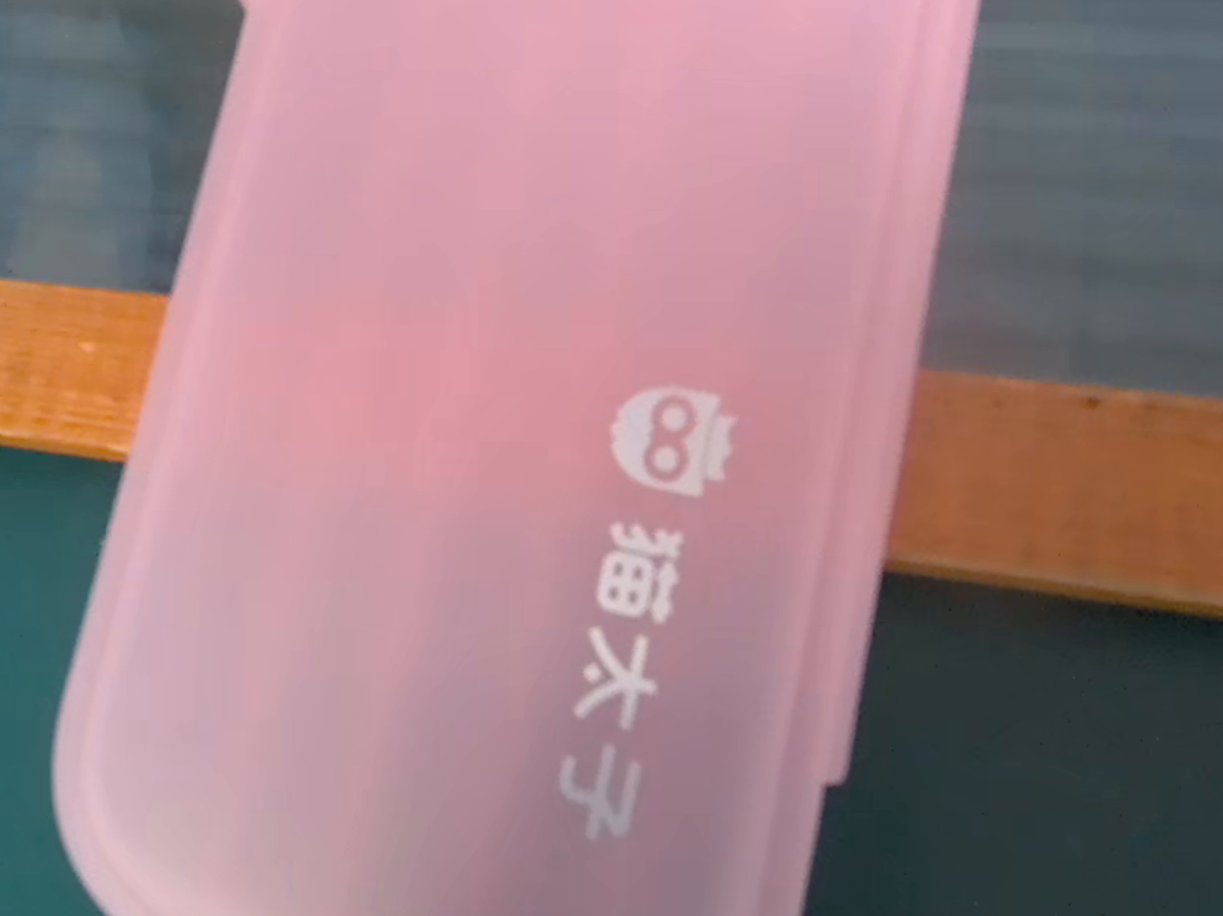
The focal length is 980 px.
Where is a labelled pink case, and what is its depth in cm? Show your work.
Position in the image: (472, 661)
Endpoints: (167, 315), (901, 444)
Size in the image = √((901 - 167)² + (444 - 315)²) = 745 px
True size ≈ 7.4 cm
Distance = focal length × true size / size in the image = 980 × 7.4 / 745 = 9.7 cm
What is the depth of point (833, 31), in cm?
9.6
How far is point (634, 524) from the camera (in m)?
0.089
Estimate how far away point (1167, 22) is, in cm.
11.8
